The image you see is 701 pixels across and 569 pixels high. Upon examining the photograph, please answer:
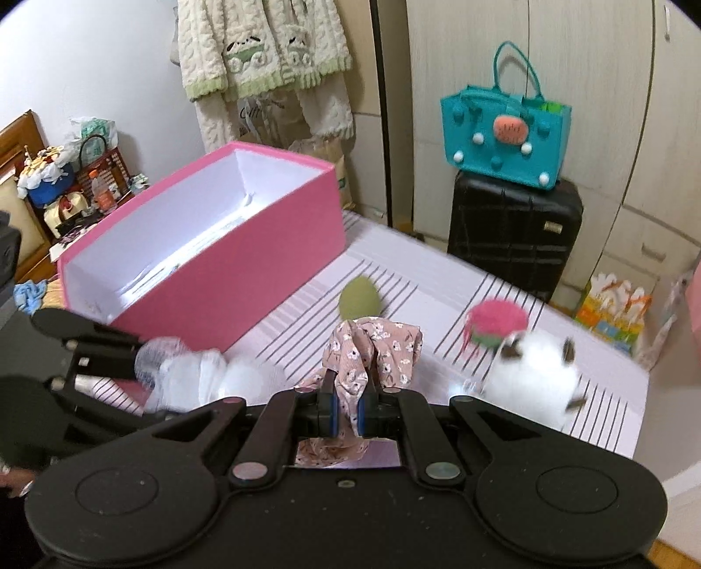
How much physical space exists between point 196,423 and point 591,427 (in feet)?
0.934

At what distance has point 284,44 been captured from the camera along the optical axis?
0.741 metres

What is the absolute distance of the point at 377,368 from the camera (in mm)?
145

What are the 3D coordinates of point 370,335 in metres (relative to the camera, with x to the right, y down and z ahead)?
(0.012, 0.015, 0.151)

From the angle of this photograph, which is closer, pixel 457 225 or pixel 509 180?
pixel 509 180

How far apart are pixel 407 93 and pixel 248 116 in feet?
2.403

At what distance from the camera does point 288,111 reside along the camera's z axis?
1202 millimetres

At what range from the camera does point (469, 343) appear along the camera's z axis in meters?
0.274

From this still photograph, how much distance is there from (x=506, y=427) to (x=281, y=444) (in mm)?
64

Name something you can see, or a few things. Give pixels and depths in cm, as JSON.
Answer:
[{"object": "white plush", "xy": [530, 381], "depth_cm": 18.2}, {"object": "floral cloth", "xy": [373, 350], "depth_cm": 14.5}]

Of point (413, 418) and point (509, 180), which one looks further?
point (509, 180)

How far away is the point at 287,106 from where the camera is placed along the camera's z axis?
1.176 meters

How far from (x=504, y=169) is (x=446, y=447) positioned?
2.560 feet

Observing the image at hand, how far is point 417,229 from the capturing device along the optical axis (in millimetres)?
1196

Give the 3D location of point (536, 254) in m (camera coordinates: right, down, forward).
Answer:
(0.488, -0.122, 0.728)

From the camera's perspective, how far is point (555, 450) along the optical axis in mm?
61

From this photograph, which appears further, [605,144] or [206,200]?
[605,144]

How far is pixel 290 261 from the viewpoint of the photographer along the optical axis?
30.9 centimetres
